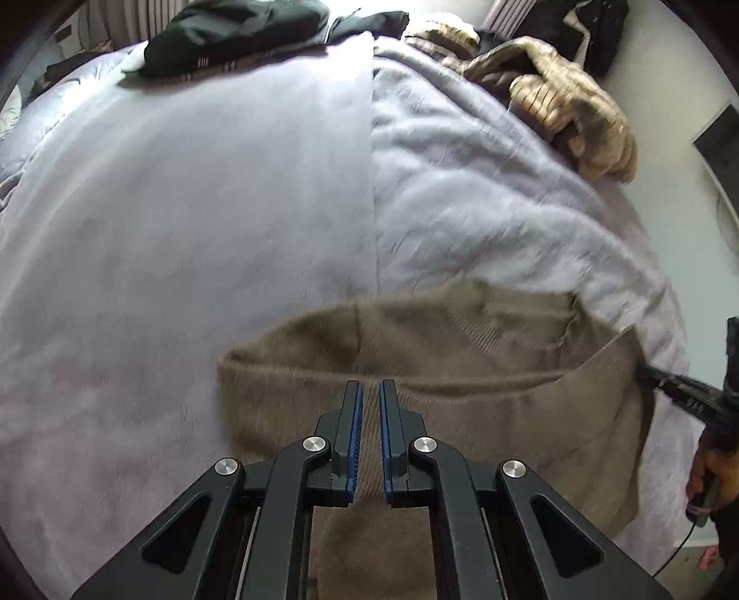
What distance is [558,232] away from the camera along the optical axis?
26.9 centimetres

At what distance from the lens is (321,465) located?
0.224ft

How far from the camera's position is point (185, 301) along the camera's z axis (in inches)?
6.45

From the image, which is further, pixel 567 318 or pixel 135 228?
pixel 567 318

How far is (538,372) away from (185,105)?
1.545 ft

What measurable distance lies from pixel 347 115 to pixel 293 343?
269 millimetres

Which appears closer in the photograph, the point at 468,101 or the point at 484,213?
the point at 484,213

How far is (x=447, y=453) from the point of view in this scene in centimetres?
6.8

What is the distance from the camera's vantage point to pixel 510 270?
0.24 metres

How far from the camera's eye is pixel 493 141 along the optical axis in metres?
0.29

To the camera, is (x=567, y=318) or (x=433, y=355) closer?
(x=433, y=355)

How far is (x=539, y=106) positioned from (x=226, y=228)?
531mm

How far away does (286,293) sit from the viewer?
0.620 feet

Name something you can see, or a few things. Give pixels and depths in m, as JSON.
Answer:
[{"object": "pale lilac quilted bedspread", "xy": [231, 208], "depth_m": 0.194}, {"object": "brown knitted wool sweater", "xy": [461, 351], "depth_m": 0.202}]

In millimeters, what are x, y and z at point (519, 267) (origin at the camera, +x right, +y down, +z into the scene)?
(143, -45, 245)

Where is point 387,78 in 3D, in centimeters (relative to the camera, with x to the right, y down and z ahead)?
(2.2, -35.3, 31.7)

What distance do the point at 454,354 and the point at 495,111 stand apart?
1.356 feet

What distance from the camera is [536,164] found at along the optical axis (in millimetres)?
305
